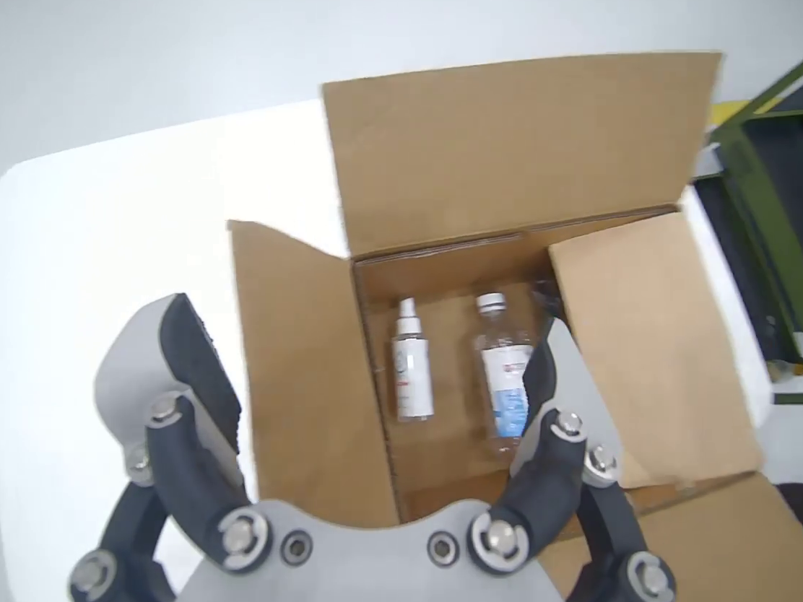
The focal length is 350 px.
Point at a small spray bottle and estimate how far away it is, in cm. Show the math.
Pixel: (410, 348)
Opposite edges: (393, 361), (428, 358)
Size in the image = sqrt((428 - 393)^2 + (361 - 358)^2) = 35 px
Physical size: about 3.8 cm
Depth = focal length * physical size / size in the image = 350 * 3.8 / 35 = 38.0 cm
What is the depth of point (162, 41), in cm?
122.0
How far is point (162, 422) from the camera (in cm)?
7.6
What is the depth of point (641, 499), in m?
0.258
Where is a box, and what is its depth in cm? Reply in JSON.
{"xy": [468, 170], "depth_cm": 23.0}
